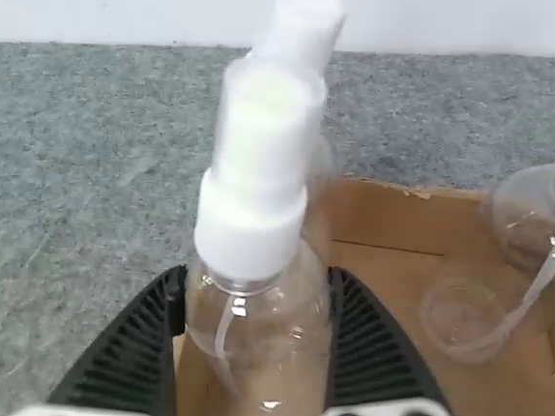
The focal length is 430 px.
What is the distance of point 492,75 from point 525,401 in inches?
7.86

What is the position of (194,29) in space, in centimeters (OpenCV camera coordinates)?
(-5.9, -12.7, 31.0)

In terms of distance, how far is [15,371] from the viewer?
20.5 centimetres

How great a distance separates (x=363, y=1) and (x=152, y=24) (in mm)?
147

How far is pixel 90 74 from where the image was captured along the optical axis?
309mm

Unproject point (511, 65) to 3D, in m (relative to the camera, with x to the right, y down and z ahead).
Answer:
(0.157, -0.096, 0.293)

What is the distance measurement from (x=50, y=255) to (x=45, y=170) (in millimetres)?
61

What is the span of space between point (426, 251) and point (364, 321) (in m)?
0.143

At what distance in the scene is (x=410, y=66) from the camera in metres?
0.298

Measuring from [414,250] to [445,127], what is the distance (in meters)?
0.086

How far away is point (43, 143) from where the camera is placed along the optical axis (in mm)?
279

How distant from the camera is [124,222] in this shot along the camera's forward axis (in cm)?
24.7

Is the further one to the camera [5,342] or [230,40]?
[230,40]

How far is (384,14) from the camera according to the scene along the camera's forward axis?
0.287 metres

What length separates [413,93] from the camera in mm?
287

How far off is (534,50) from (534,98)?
0.136ft

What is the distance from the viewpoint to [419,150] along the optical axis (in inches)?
10.32

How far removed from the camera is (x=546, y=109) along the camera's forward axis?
274 mm

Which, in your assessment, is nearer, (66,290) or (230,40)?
(66,290)

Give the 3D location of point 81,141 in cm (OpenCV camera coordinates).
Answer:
(-12.5, -4.2, 27.9)
